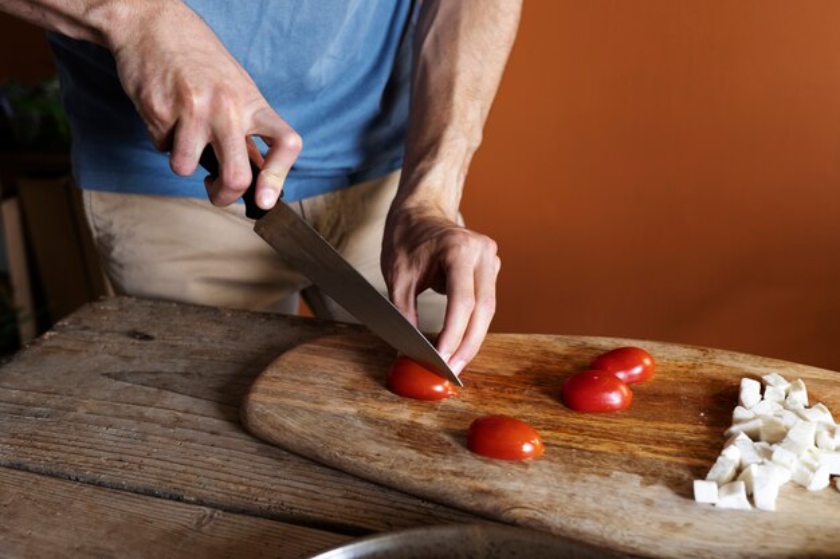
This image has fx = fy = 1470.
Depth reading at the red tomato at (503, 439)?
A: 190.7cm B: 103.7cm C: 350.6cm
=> B
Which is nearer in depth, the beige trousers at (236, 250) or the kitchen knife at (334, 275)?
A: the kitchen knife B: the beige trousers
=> A
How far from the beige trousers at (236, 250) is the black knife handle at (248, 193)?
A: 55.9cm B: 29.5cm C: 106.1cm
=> B
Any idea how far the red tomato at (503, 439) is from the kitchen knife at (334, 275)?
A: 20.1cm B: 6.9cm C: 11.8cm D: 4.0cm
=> A
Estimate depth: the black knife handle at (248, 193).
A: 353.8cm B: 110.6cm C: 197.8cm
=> B
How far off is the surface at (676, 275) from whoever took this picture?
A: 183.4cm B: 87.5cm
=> A
